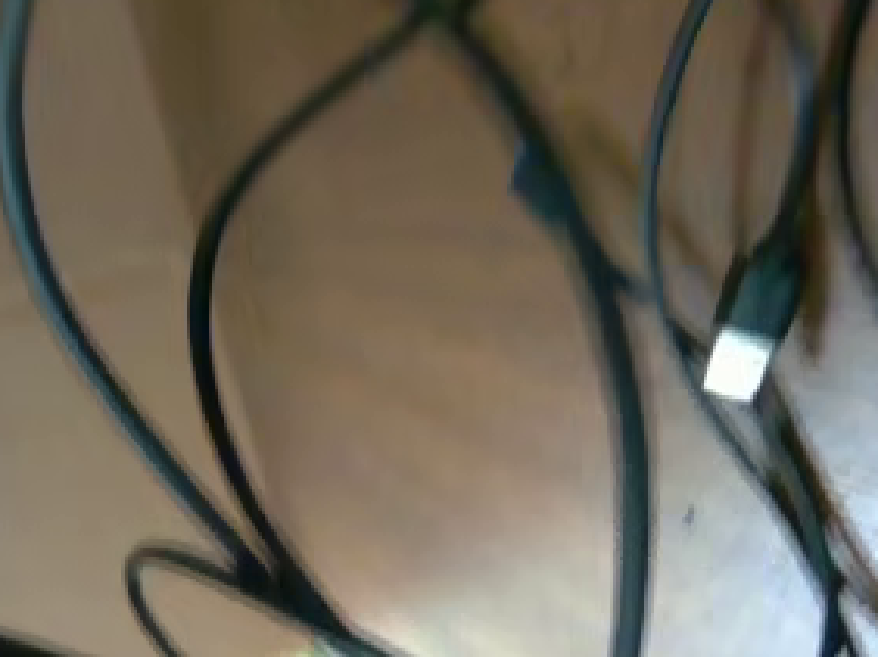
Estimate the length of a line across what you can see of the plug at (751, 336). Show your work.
Real span ~ 3.8 cm
Endpoints: (735, 401), (776, 238)
Apparent span = sqrt((776 - 735)**2 + (401 - 238)**2) = 168 px
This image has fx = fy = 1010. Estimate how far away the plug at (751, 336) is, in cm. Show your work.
Distance = focal length * real span / apparent span = 1010 * 3.8 / 168 = 22.8 cm
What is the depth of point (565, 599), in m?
0.38
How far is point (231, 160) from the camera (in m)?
0.66
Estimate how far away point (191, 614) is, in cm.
95.3
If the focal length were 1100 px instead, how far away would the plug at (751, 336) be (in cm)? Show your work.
Distance = focal length * real span / apparent span = 1100 * 3.8 / 168 = 24.9 cm
